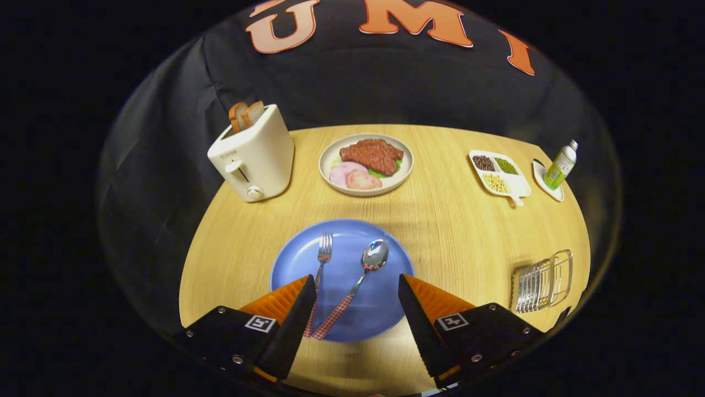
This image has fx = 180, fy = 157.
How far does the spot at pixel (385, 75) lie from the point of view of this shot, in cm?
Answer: 42.3cm
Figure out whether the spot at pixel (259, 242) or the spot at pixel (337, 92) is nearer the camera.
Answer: the spot at pixel (259, 242)
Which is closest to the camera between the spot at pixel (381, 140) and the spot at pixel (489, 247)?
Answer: the spot at pixel (489, 247)
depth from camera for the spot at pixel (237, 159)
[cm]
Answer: 25.8cm
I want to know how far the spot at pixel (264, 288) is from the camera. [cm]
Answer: 24.7cm
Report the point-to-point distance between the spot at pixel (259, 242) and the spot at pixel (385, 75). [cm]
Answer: 63.2cm
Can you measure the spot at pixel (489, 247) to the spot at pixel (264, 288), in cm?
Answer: 39.9cm
